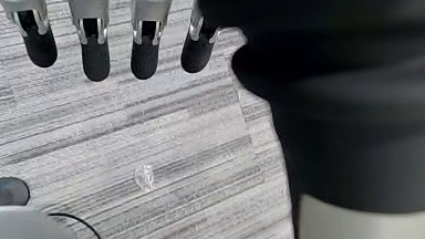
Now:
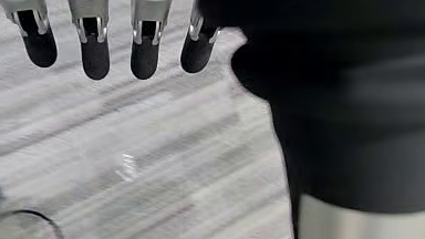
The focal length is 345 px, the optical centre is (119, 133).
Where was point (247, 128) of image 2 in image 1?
[259, 151]
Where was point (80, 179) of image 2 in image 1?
[103, 186]
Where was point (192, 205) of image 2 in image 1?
[205, 219]
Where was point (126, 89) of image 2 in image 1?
[149, 104]
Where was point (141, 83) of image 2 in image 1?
[164, 100]
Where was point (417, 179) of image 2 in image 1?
on the gripper
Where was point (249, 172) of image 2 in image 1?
[260, 191]
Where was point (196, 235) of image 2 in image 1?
out of view
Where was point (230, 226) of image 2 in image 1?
out of view
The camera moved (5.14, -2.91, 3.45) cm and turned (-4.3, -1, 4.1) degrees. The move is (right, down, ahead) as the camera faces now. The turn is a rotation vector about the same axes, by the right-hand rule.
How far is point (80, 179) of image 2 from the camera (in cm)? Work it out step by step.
In image 1: (103, 186)
Lens distortion: small
With the camera's turn undone = (103, 186) rotated by (4.3, 1, -4.1) degrees = (112, 161)
Shift in x = 112 − 80 = 32 px
Pixels from centre = 112 − 119 = -7 px
Depth = (focal length × move right − pixels from centre × move ahead) ÷ shift = (345 × 5.14 − (-7) × 3.45) ÷ 32 = (1773.3 − (-24.15)) ÷ 32 = 1797.45 ÷ 32 = 56.2 cm
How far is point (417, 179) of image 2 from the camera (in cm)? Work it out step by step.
In image 1: it moves with the camera, so can't triangulate
Depth ≈ 5.4 cm
